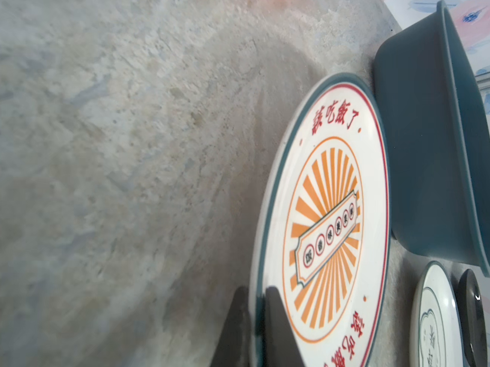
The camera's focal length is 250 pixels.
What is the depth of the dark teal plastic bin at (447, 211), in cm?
21.1
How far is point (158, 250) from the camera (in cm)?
9.7
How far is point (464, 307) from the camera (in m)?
0.383
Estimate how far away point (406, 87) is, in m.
0.237
